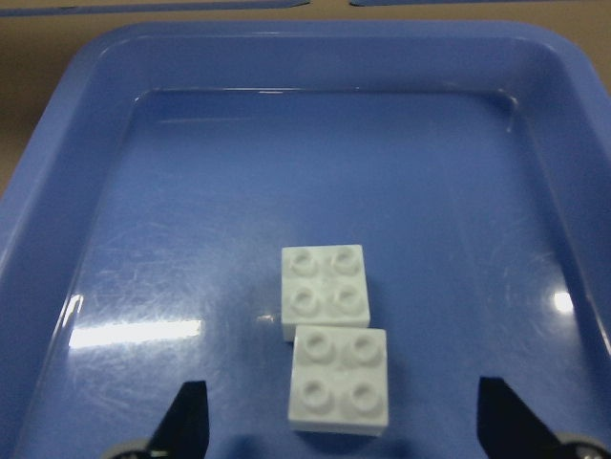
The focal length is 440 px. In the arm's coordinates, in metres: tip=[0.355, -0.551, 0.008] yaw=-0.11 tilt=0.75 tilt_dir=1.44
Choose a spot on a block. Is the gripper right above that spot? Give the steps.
Block: at (338, 377)
Going straight down, the gripper lands at: (340, 389)
Offset right in the picture ≈ -0.001 m
Offset up in the picture ≈ 0.001 m
Picture right, in the arm's axes = (cos(yaw), sin(yaw)) = (cos(-0.11), sin(-0.11)) = (0.994, -0.110)
Picture up, in the arm's axes = (-sin(yaw), cos(yaw)) = (0.110, 0.994)
Move = offset right * picture right + offset up * picture up = -0.001 * (0.994, -0.110) + 0.001 * (0.110, 0.994) = (-0.001, 0.001) m
New position = tip + move = (0.355, -0.551) + (-0.001, 0.001) = (0.354, -0.550) m
Length of the move = sqrt((-0.001)^2 + 0.001^2) = 0.001 m
Lined up (within 0.02 m)? 0.001 < 0.02, so yes
